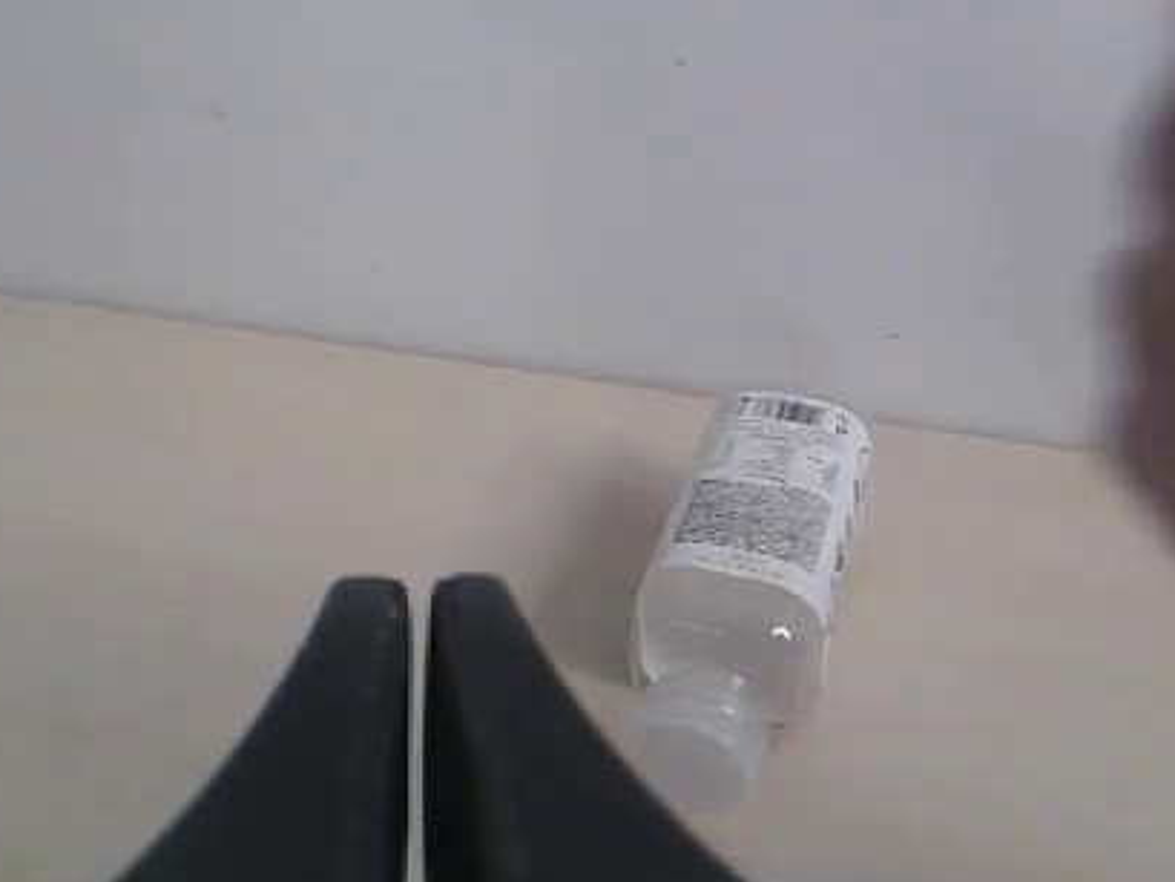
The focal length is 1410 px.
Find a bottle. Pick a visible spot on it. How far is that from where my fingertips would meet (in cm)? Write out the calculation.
Where the fingertips would meet: pixel (430, 683), depth ≈ 12.0 cm
Bottle: pixel (739, 593), depth ≈ 46.7 cm
Forward = object depth − fingertip depth = 46.7 − 12.0 = 34.7 cm
Right of the fingertips ≈ 10.6 cm
Down from the fingertips ≈ 6.8 cm
Distance = √(forward² + right² + down²) = √(34.7² + 10.6² + 6.8²) = 36.9 cm
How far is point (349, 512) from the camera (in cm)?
61.6
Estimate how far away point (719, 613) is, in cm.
47.2
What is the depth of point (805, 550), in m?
0.48
